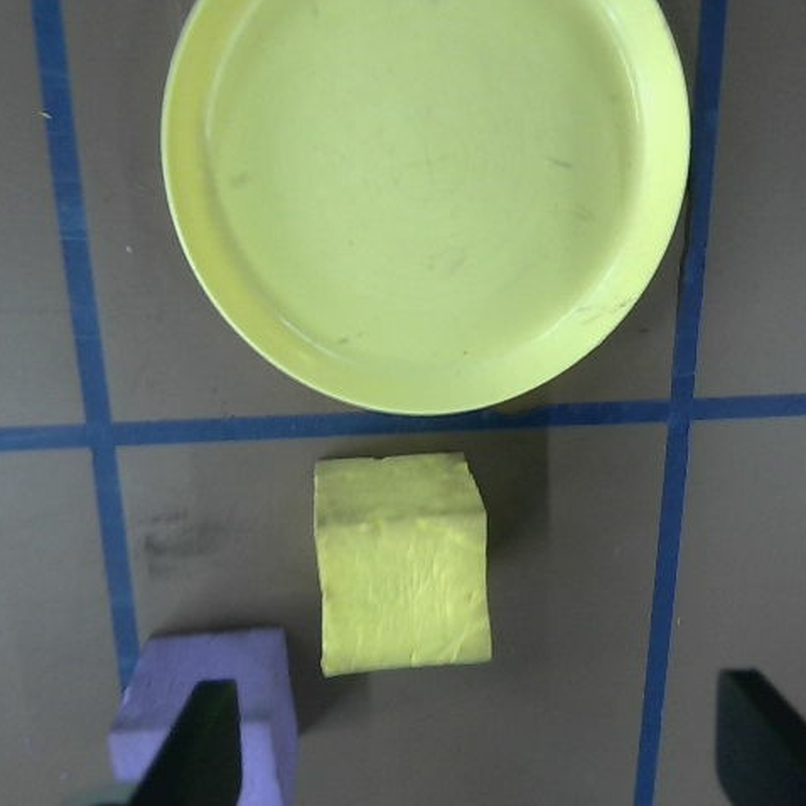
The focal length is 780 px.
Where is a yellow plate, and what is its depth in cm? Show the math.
Position in the image: (427, 189)
Edge pixels: (171, 205), (678, 205)
Apparent size = 678 - 171 = 507 px
Real size: about 18.3 cm
Depth = focal length * real size / apparent size = 780 * 18.3 / 507 = 28.2 cm
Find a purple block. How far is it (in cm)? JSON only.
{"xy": [250, 658], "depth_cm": 31.6}
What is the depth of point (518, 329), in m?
0.305
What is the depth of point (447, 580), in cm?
27.3
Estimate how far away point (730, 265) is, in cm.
31.2
